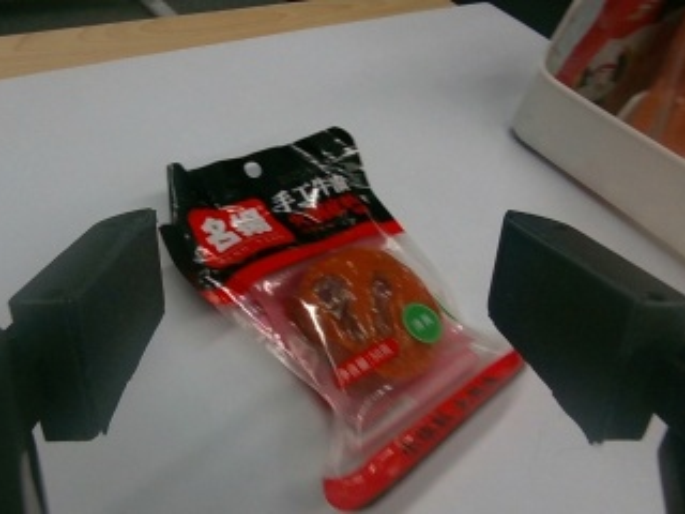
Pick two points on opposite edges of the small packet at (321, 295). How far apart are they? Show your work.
True size ≈ 14.8 cm
Endpoints: (219, 162), (435, 444)
Apparent size = √((435 − 219)² + (444 − 162)²) = 355 px
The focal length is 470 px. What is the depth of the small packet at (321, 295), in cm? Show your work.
Depth = focal length × true size ÷ apparent size = 470 × 14.8 ÷ 355 = 19.6 cm
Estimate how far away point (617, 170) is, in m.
0.289
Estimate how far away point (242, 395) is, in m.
0.170
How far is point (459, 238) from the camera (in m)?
0.254
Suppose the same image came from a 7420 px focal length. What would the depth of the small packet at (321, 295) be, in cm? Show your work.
Depth = focal length × true size ÷ apparent size = 7420 × 14.8 ÷ 355 = 309.3 cm
